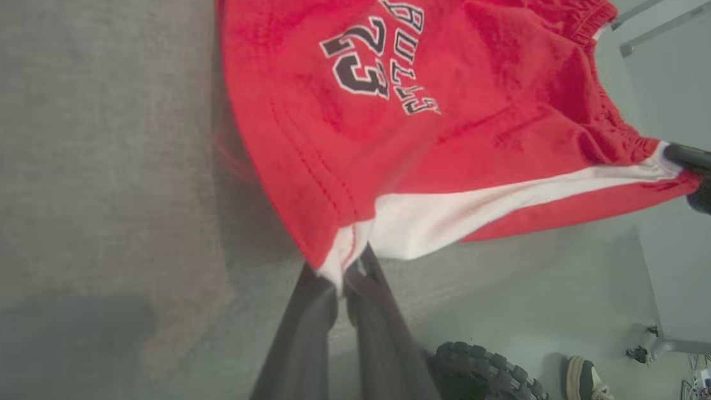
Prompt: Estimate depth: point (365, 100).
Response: 135 millimeters

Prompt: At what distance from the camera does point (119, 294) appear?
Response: 96 millimeters

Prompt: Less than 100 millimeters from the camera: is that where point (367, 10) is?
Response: no

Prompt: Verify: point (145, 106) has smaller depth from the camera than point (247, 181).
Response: yes

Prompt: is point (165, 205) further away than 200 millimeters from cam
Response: no

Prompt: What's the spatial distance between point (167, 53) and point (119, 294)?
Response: 83 millimeters

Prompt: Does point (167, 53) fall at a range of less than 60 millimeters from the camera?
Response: no

